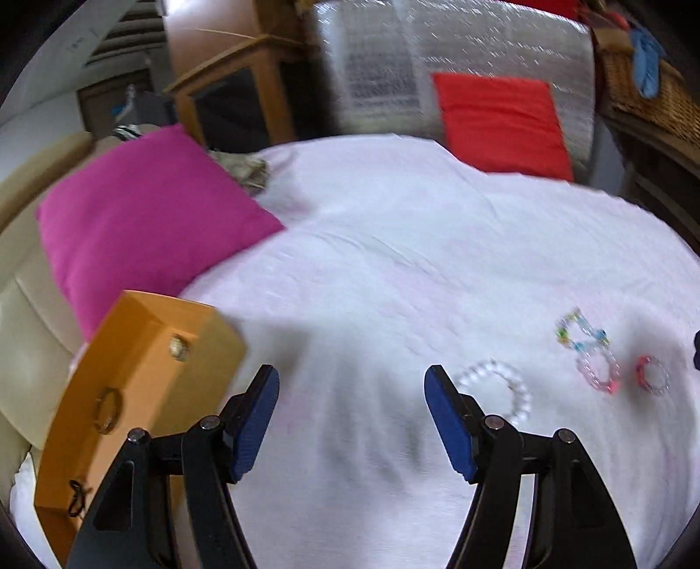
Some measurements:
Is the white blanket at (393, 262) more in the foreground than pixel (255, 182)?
yes
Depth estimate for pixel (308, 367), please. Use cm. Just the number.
21.4
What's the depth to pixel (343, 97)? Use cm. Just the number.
75.3
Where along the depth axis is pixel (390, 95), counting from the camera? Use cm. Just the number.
71.6
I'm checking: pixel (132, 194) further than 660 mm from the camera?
no
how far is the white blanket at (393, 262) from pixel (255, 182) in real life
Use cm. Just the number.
35.1
